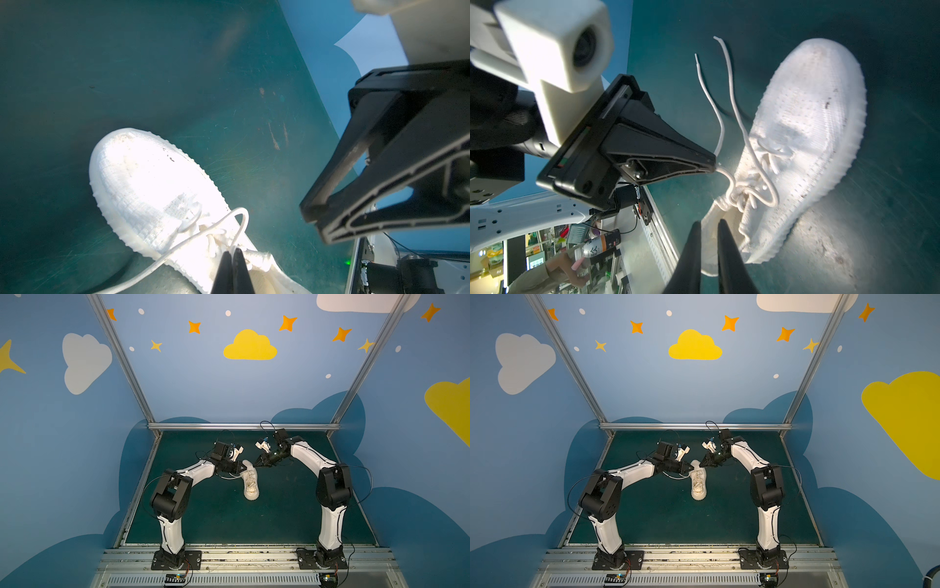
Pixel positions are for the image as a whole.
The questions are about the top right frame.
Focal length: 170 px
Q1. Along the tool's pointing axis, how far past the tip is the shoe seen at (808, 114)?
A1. 7 centimeters

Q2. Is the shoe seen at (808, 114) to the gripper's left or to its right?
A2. right

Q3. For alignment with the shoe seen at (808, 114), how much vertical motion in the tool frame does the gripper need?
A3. up 4 centimeters

